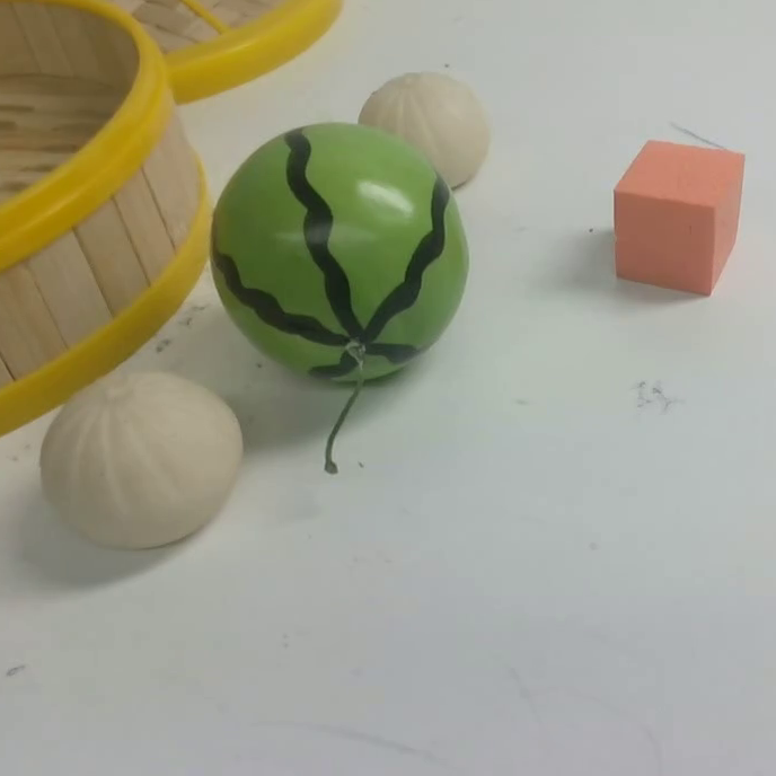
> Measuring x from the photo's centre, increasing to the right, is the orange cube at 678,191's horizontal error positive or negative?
positive
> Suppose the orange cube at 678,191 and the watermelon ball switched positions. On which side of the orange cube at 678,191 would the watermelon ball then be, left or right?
right
